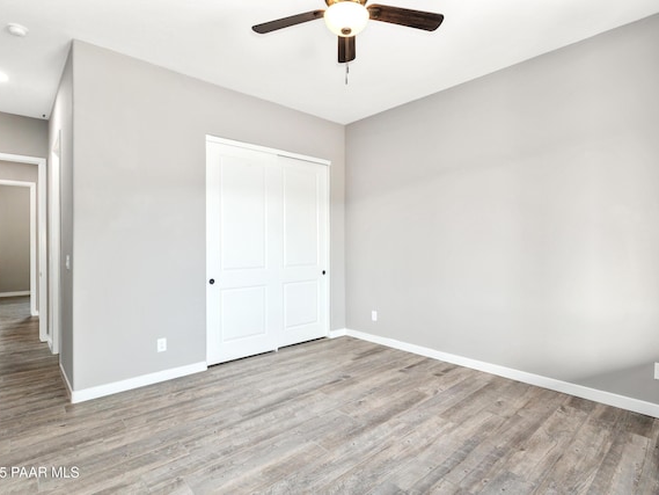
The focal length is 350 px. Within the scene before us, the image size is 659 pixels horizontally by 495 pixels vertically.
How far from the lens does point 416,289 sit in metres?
3.96

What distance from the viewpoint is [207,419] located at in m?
2.49

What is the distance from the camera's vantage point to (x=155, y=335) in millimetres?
3155

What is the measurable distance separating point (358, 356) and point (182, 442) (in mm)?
2080

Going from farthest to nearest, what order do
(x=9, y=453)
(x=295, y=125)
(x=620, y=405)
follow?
(x=295, y=125)
(x=620, y=405)
(x=9, y=453)

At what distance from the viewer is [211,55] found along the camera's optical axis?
3.01 metres

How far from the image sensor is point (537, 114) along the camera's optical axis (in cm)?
300

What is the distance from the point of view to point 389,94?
379 cm

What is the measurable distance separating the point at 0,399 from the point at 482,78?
16.6 ft

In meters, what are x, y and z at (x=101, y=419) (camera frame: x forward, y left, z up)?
(2.50, 1.63, -1.23)

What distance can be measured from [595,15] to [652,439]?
114 inches

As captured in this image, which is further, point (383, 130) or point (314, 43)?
point (383, 130)

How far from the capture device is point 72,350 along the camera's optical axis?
2.79 meters

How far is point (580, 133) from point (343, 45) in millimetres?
2079

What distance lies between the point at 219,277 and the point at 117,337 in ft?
3.37

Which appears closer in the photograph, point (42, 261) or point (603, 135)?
point (603, 135)

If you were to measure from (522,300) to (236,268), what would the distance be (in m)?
2.84

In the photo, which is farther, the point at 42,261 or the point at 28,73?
the point at 42,261

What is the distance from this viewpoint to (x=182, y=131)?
3.32 metres

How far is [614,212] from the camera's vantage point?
2620mm

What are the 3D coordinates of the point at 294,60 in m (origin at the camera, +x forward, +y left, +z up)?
(3.10, 0.31, 1.67)

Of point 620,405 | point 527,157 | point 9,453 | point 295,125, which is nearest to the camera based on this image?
point 9,453

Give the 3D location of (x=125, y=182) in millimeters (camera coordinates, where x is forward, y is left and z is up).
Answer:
(2996, 1745, 555)
